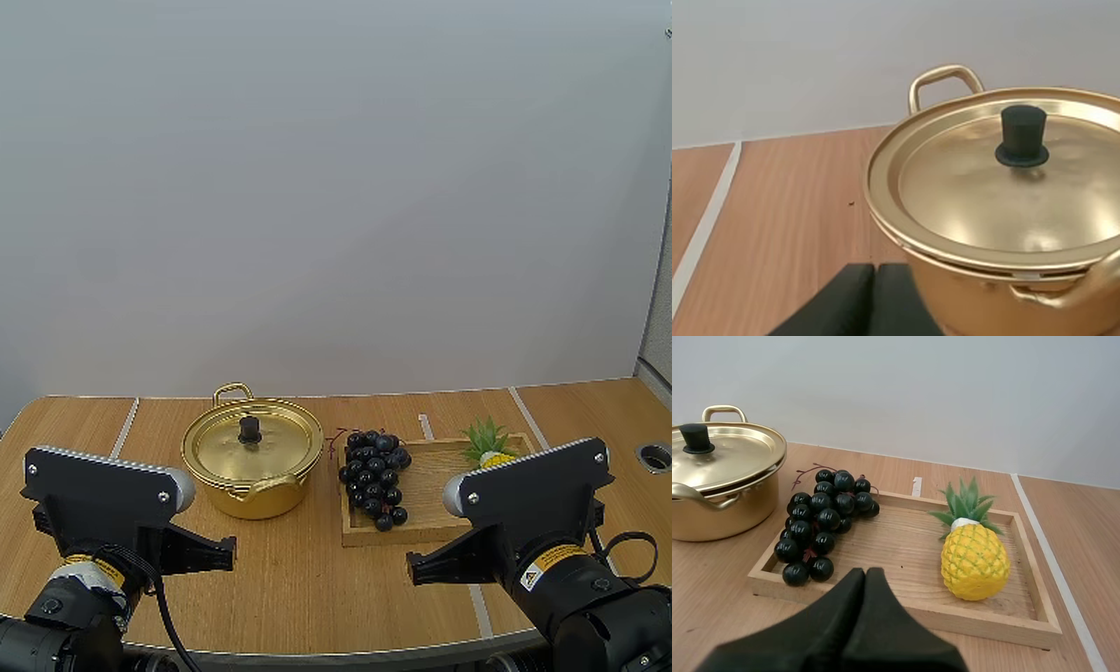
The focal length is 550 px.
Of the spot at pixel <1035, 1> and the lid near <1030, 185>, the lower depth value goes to the lid near <1030, 185>.
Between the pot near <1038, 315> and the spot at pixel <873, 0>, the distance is 292 mm.
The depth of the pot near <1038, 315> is 244 mm.
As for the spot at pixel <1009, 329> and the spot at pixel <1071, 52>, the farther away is the spot at pixel <1071, 52>.
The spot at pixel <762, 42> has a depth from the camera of 459 mm.
